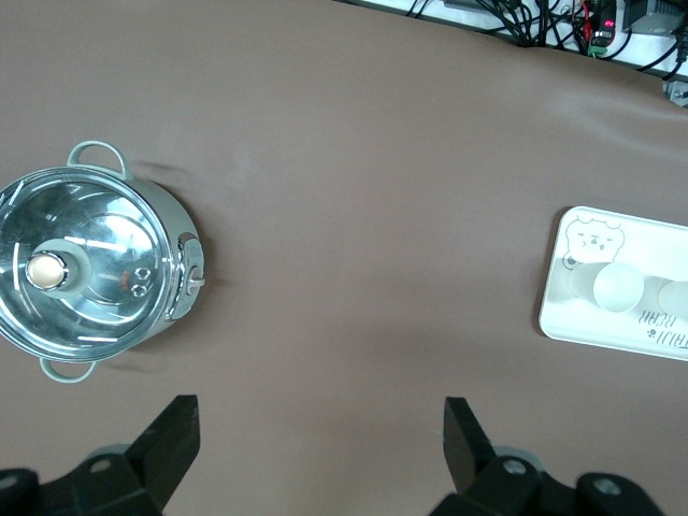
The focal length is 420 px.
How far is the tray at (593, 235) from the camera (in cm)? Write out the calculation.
Actual size ~ 22.1 cm
Edge pixels: (611, 348), (634, 217)
Size in pixels = sqrt((634 - 611)**2 + (348 - 217)**2) = 133 px
Distance from the camera = focal length * actual size / size in pixels = 420 * 22.1 / 133 = 69.8 cm
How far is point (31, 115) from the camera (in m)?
0.616
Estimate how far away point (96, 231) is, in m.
0.582
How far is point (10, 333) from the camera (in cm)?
52.1
